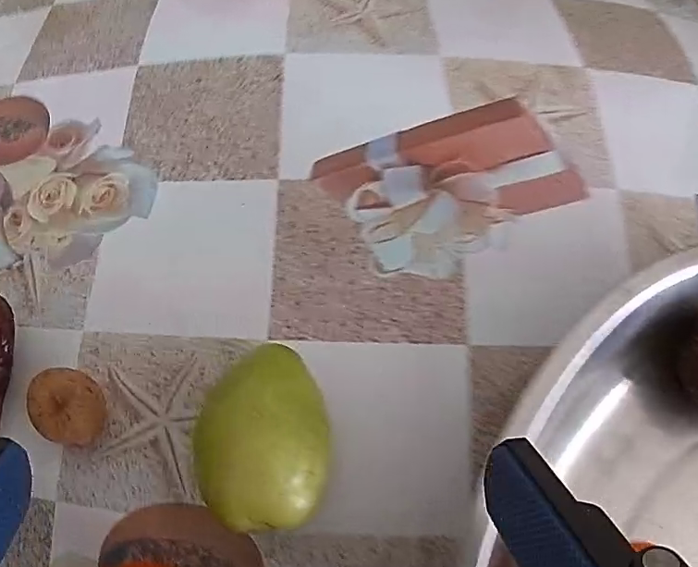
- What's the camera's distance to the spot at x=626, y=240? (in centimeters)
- approximately 20.1 cm
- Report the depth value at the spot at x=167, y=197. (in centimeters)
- approximately 20.8 cm
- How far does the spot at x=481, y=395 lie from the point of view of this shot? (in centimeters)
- approximately 18.0 cm
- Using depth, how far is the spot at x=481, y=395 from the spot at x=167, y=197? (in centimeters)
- approximately 13.5 cm
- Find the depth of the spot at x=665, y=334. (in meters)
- approximately 0.174 m
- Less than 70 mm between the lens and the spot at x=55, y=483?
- no
